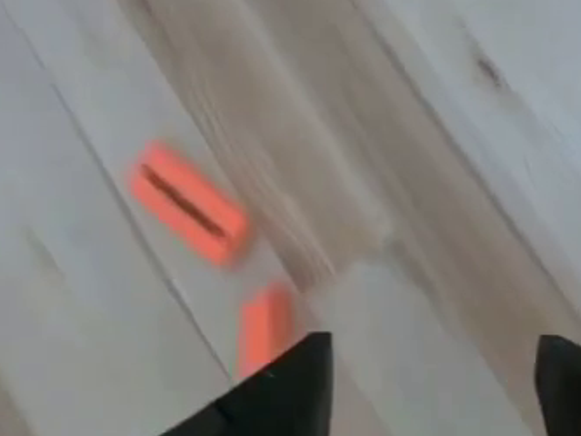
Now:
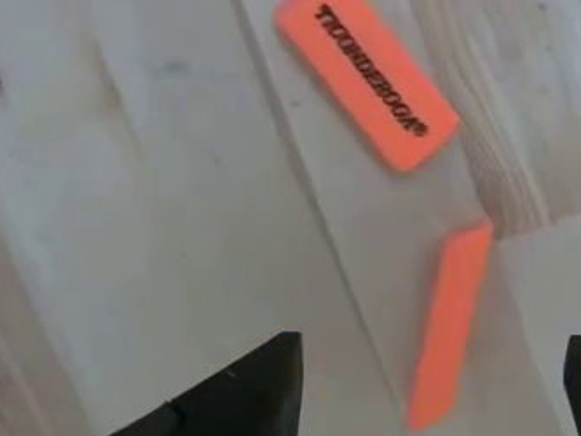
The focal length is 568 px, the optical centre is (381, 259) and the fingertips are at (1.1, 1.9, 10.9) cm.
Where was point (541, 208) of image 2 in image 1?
[329, 265]
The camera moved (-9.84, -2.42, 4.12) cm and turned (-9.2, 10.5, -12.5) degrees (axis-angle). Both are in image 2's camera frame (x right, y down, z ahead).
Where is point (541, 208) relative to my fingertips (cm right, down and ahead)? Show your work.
Same point in image 1: (329, 265)
Lens distortion: small
Without the rotation = (329, 265) rotated by (9.2, -10.5, 12.5) degrees = (230, 148)
Disparity in x = 230 - 541 = -311 px
Pixels from centre = 230 - 381 = -151 px
Depth = (focal length × move right - pixels from centre × move ahead) / disparity = (568 × (-9.84) - (-151) × 4.12) / (-311) = (-5589.12 - (-622.12)) / (-311) = -4967 / (-311) = 16.0 cm
Right of the camera = (x - centre x) × depth / focal length = (541 - 381) × 16.0 / 568 = 4.5 cm
Down from the camera = (y - centre y) × depth / focal length = (208 - 259) × 16.0 / 568 = -1.4 cm
Offset = (right, down, depth) - fingertips = (4.5, -1.4, 16.0) - (1.1, 1.9, 10.9) = (3.4, -3.3, 5.1) cm
Between the fingers? no
